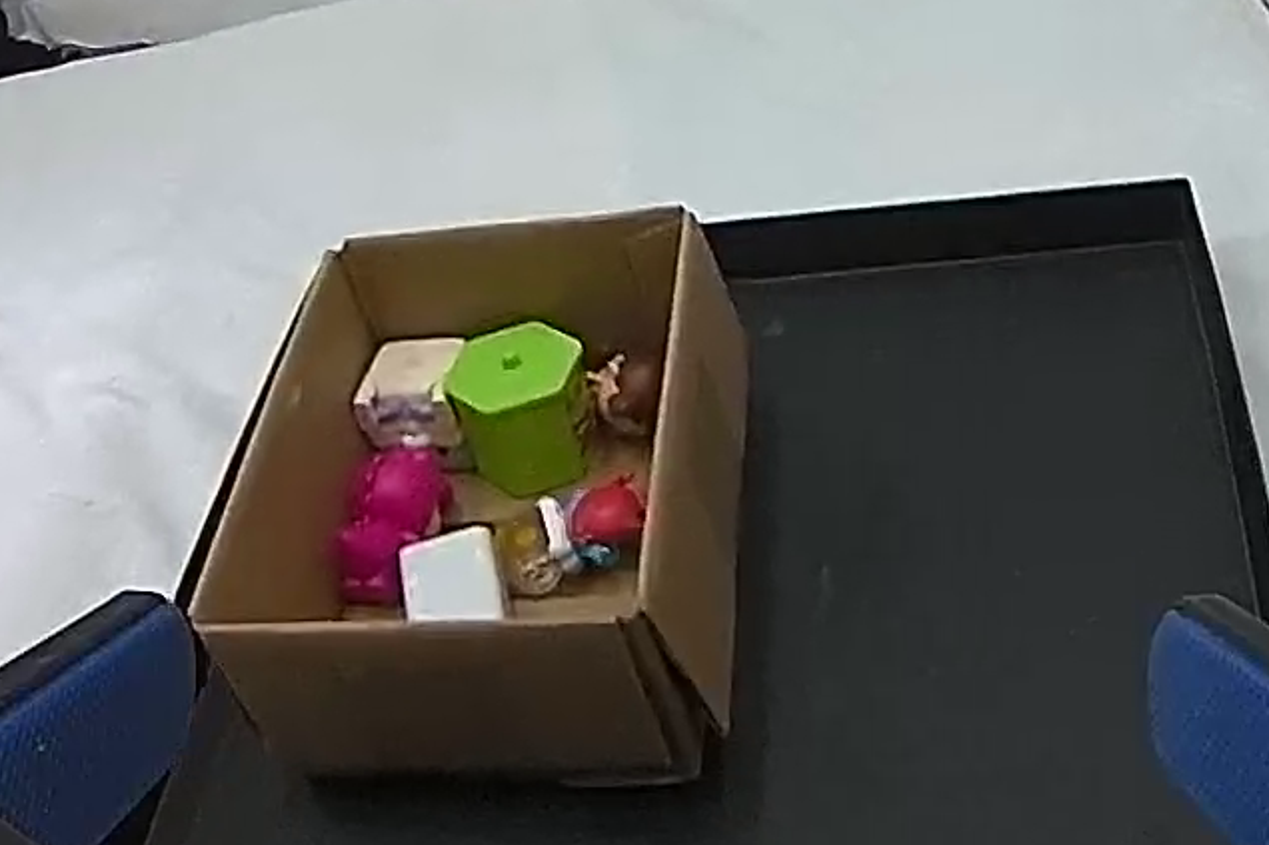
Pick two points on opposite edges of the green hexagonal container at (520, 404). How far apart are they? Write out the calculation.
Physical size ≈ 5.0 cm
Edges: (458, 430), (589, 394)
Apparent size = √((589 - 458)² + (430 - 394)²) = 136 px
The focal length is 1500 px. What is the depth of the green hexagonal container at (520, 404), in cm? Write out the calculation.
Depth = focal length · physical size / apparent size = 1500 · 5.0 / 136 = 55.1 cm
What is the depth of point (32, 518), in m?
0.62
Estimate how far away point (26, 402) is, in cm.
68.9
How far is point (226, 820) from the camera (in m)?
0.48
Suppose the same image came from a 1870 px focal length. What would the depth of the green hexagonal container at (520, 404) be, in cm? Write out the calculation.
Depth = focal length · physical size / apparent size = 1870 · 5.0 / 136 = 68.8 cm
